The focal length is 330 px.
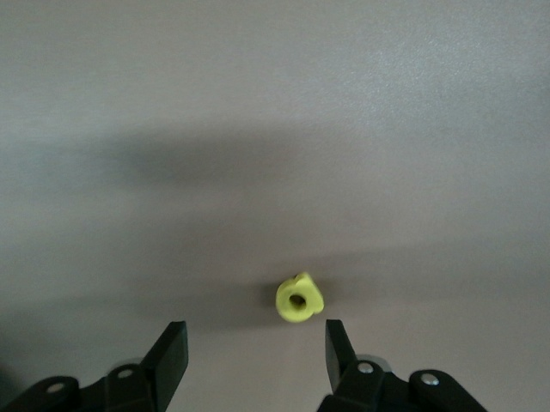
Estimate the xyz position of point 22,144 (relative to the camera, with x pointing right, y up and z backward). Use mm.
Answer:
(-143, 36, -185)

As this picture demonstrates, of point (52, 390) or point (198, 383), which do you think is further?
point (198, 383)

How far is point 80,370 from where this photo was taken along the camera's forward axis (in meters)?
0.22

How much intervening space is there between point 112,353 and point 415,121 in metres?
0.24

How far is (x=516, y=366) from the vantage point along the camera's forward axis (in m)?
0.22

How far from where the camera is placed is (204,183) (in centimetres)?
18.9

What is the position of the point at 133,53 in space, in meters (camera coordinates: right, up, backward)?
(-0.075, 0.081, -0.172)

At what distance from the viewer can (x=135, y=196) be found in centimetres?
19.1

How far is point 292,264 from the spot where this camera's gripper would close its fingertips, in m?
0.05

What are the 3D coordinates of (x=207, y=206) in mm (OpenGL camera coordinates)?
(-40, 2, -192)

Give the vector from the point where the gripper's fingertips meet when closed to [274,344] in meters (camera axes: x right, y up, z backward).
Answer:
(0.008, -0.025, -0.051)

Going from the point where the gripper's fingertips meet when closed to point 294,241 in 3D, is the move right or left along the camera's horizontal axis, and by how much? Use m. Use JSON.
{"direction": "right", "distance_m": 0.020}

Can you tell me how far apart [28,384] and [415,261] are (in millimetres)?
269

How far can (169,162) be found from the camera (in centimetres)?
18.6

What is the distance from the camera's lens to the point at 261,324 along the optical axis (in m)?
0.21

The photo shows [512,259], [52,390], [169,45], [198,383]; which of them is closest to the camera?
[52,390]

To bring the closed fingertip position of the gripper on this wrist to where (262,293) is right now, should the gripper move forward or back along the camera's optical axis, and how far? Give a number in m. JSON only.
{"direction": "forward", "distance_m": 0.042}

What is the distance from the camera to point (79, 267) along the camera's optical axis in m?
0.20

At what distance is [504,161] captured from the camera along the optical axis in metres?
0.18

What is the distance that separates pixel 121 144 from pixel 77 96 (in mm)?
33

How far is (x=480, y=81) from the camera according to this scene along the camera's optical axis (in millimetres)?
173

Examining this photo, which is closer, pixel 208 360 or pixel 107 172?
pixel 107 172

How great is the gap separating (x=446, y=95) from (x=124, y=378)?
19.3cm

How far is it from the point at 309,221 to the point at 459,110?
3.96 inches

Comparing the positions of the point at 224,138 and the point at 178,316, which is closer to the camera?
the point at 224,138

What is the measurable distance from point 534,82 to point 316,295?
0.16 m

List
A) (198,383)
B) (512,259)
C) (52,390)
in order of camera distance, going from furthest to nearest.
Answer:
(198,383) > (512,259) > (52,390)
